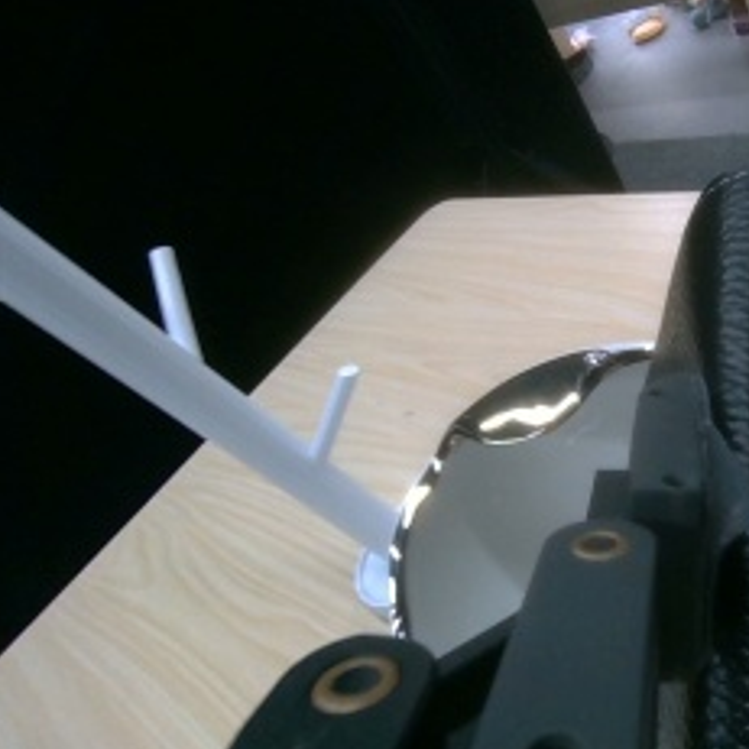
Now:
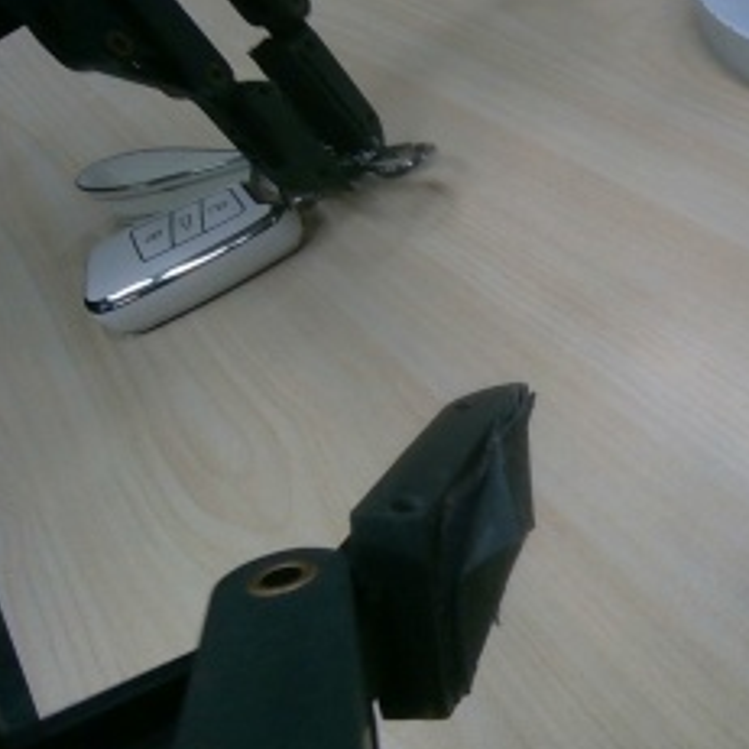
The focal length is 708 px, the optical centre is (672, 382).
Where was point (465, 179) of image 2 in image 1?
out of view
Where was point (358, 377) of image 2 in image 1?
out of view
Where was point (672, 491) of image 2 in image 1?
out of view
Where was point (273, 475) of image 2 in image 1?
out of view
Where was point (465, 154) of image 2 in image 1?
out of view
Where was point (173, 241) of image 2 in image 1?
out of view
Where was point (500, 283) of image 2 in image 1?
out of view
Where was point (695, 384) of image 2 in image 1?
out of view
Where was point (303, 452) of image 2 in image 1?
out of view
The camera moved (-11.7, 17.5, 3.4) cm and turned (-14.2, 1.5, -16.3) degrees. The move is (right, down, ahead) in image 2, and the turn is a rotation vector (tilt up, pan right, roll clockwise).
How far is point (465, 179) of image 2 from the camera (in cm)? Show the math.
In image 1: out of view, so can't triangulate
Depth: about 22.7 cm
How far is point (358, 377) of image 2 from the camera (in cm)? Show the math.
In image 1: out of view, so can't triangulate
Depth: about 18.9 cm
